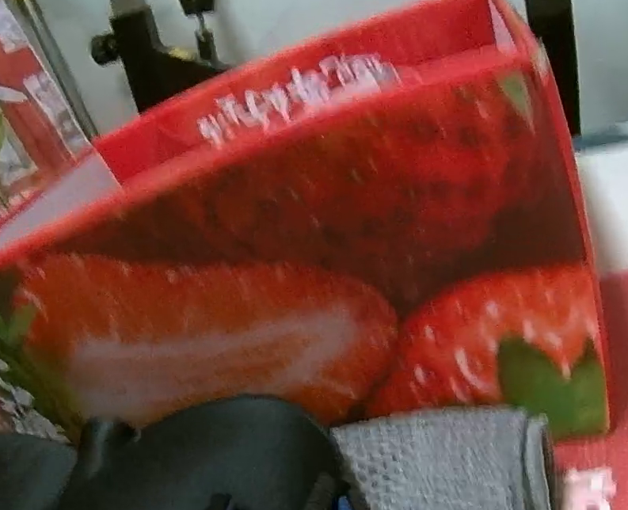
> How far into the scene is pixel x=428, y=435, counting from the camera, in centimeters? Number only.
16.5
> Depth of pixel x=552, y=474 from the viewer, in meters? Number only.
0.159
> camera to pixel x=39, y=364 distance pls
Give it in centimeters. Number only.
22.1
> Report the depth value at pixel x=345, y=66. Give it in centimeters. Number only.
35.0
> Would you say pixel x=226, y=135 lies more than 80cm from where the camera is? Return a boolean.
False
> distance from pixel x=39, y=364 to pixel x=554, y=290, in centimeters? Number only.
19.4
